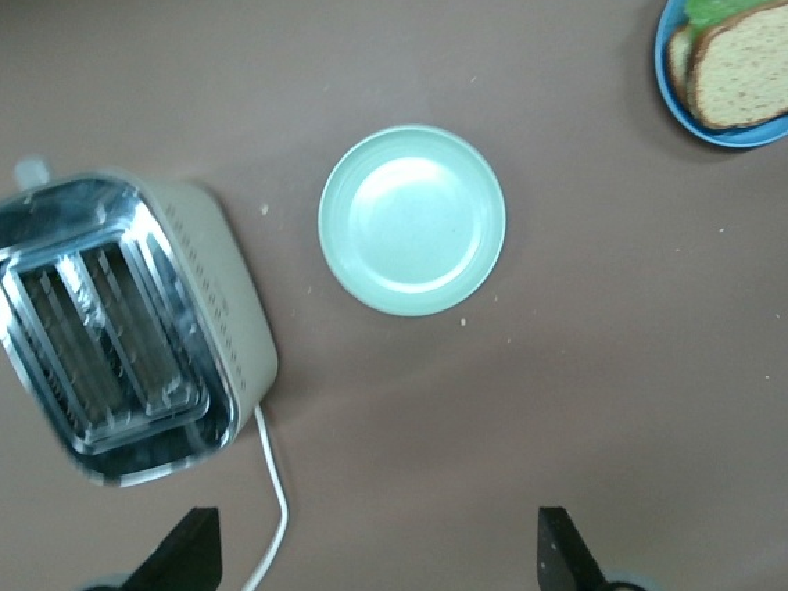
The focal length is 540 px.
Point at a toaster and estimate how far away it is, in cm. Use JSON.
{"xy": [120, 330], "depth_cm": 42.9}
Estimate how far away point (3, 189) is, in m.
0.568
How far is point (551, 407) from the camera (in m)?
0.641
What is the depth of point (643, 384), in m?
0.641
